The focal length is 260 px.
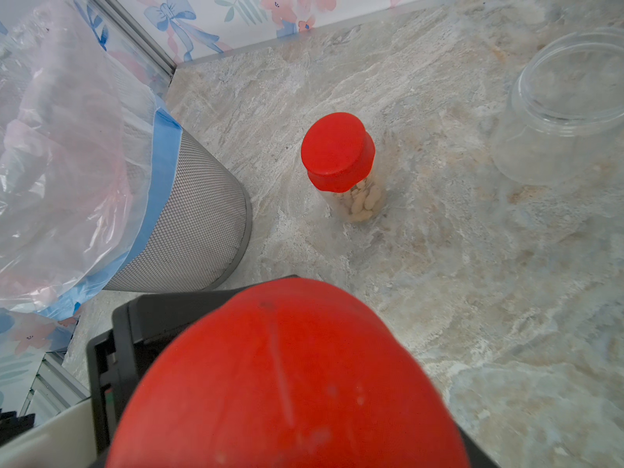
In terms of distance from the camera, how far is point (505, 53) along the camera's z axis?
1.150 ft

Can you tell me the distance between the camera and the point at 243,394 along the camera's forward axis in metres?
0.049

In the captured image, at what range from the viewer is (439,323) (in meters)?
0.291

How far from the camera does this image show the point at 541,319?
26.2cm

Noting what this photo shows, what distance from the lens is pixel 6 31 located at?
0.452m

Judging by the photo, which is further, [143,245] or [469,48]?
[469,48]

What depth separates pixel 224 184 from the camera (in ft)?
1.237

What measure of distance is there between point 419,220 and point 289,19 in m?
0.468

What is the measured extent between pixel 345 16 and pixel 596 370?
57.7 cm

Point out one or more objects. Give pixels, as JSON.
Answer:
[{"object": "wider clear jar", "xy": [577, 105]}]

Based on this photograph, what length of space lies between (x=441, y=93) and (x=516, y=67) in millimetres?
83

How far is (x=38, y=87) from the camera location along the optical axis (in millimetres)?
165

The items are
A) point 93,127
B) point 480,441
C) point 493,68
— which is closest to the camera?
point 93,127

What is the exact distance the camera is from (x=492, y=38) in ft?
1.189

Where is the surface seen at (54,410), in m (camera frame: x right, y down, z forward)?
(-0.514, 0.328, 0.493)

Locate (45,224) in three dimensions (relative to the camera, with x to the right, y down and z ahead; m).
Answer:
(-0.198, -0.006, 0.183)

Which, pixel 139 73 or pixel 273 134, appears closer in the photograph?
pixel 273 134

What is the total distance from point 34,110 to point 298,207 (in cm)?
29.3
